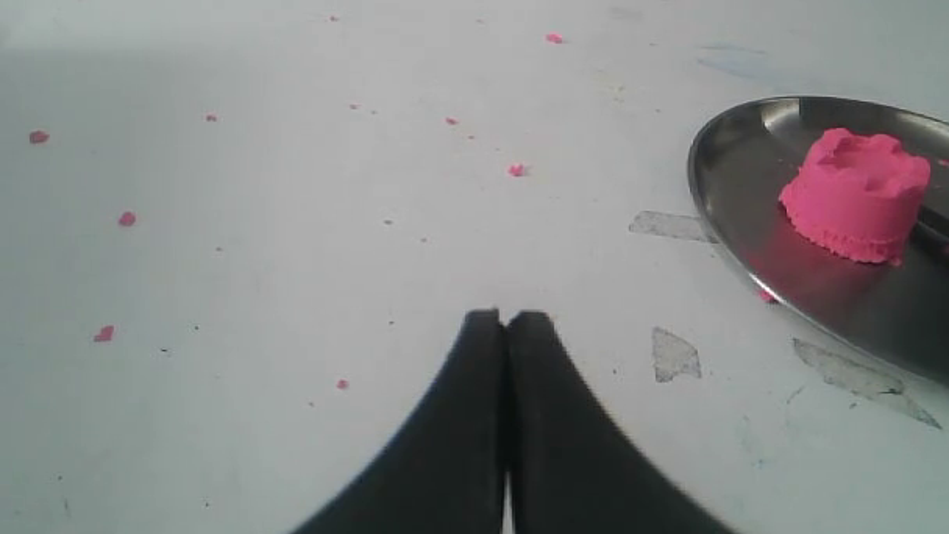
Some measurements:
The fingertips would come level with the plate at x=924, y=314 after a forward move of 231 mm.
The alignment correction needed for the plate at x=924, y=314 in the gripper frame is 209 mm to the right and 133 mm down.
